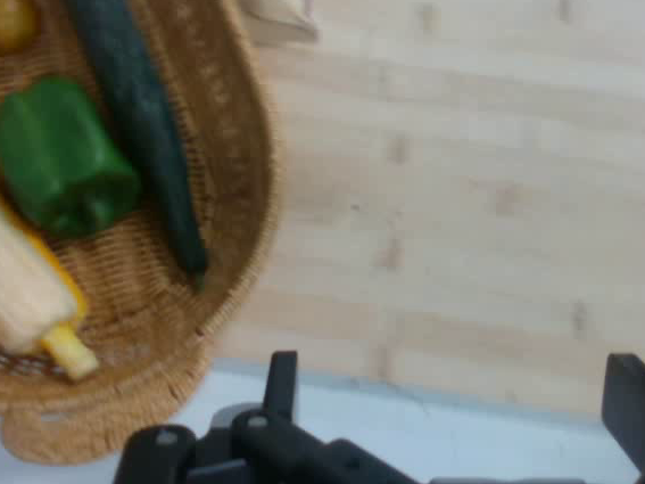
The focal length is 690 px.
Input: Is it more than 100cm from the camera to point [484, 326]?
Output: no
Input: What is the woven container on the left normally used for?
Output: Holding or carrying things
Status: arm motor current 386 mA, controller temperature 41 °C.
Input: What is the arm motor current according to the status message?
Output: 386 mA
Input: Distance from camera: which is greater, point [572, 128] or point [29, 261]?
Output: point [572, 128]
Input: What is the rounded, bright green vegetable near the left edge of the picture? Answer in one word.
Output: Pepper
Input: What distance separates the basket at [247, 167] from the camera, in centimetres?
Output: 41.1cm
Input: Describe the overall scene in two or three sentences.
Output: A woven basket holding vegetables, including a green pepper and a long dark green one, sits at the left on a pale wooden surface. Most of the wooden surface is empty, and there is a white area below it. Black gripper parts show along the bottom and right edges of the slightly blurry photo.
